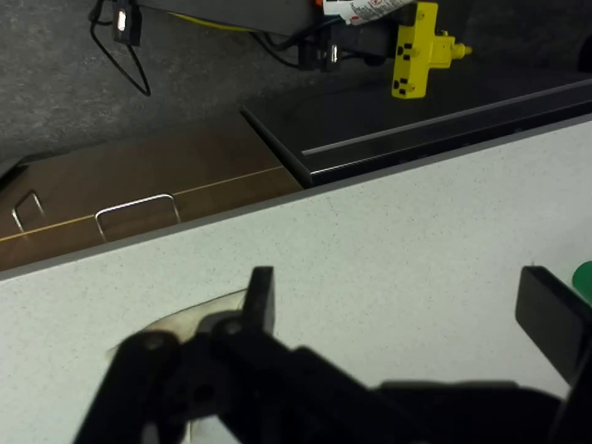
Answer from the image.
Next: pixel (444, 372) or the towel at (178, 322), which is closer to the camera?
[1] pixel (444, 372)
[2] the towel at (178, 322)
2
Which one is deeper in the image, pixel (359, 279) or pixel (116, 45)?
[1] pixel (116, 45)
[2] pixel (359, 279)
1
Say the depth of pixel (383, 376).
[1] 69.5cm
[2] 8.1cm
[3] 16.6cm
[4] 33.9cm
1
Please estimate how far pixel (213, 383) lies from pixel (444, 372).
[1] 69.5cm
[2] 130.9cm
1
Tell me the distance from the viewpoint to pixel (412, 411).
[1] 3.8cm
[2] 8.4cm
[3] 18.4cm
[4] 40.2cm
2
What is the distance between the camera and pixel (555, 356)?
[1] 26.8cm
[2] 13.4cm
2
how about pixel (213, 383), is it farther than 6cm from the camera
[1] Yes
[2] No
1
